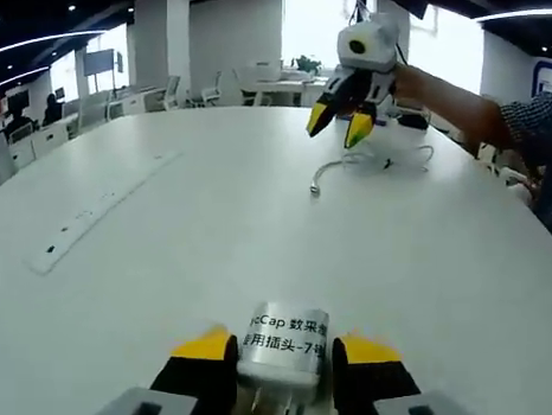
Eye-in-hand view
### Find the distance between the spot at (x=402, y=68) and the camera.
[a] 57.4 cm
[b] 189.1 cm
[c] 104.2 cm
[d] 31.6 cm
[d] 31.6 cm

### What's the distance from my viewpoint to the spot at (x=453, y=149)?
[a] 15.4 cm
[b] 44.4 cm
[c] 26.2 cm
[b] 44.4 cm

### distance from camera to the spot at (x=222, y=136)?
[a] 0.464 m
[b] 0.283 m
[a] 0.464 m

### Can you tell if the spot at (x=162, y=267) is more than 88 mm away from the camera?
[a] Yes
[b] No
[a] Yes

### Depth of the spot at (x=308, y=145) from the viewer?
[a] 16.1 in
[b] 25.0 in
[a] 16.1 in

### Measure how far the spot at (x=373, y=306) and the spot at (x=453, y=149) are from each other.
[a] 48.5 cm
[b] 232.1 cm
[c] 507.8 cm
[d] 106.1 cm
[a] 48.5 cm

